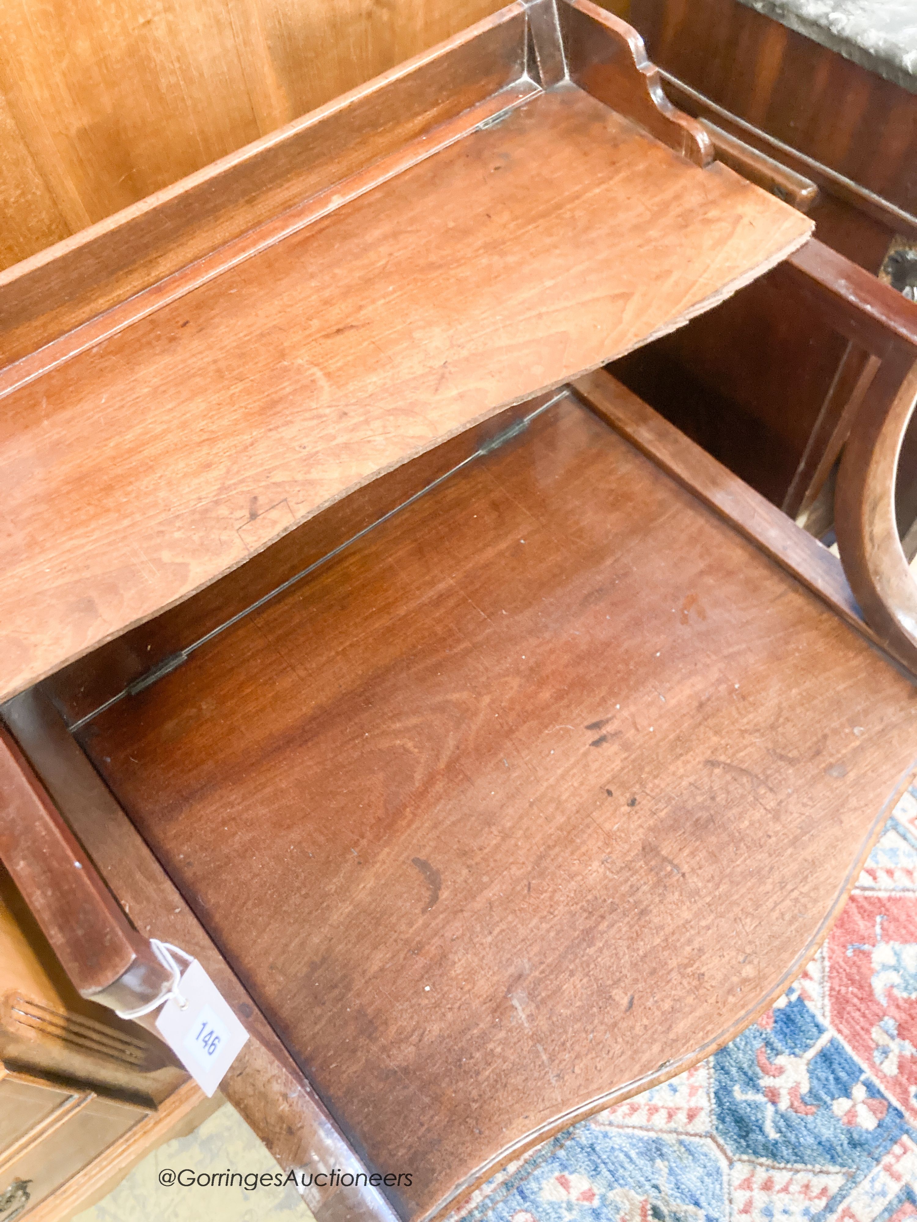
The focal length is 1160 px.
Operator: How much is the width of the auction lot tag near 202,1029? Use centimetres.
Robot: I'd put it at 3.0 cm.
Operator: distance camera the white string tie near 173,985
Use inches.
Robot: Estimated at 17.2 in.
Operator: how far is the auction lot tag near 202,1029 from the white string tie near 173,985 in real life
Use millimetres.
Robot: About 33 mm, straight-line.
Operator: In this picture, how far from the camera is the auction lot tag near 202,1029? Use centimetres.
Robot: Roughly 45.9 cm.
